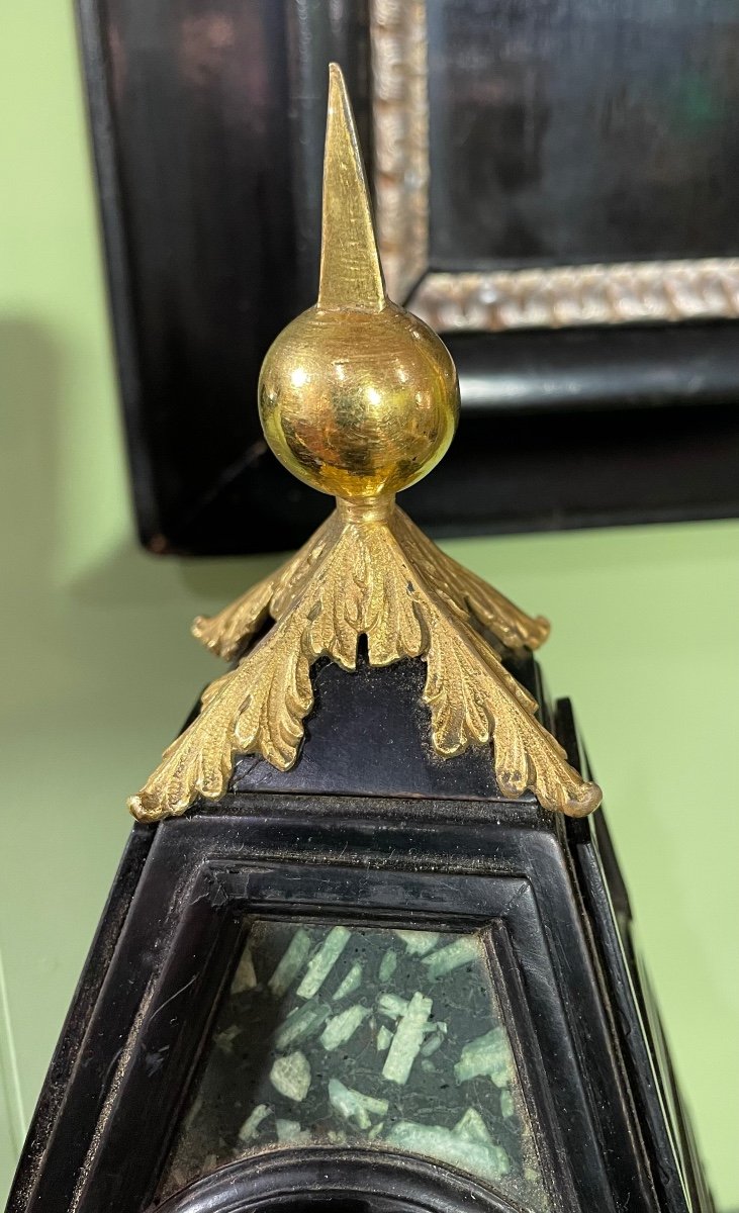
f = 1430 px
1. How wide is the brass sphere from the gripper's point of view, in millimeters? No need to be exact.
roughly 32 millimeters
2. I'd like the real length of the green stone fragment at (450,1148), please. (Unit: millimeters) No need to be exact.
roughly 21 millimeters
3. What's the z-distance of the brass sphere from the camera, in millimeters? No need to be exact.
roughly 222 millimeters
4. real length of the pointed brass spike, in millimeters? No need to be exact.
roughly 38 millimeters
